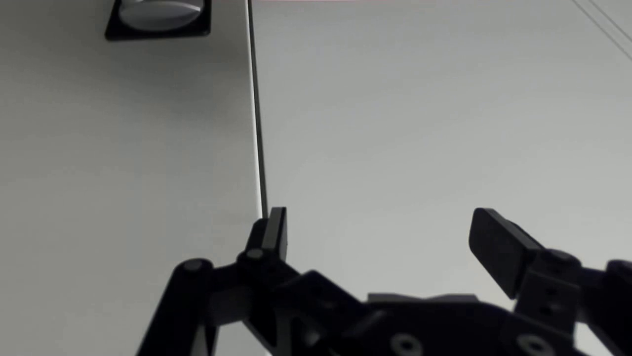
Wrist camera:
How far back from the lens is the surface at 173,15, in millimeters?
318 millimeters

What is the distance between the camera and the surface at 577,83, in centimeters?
45.1 centimeters

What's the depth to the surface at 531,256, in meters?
0.118 meters

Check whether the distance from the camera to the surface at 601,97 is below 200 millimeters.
no

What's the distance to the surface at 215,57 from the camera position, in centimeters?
33.5 centimeters

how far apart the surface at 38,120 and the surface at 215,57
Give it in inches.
6.2 inches

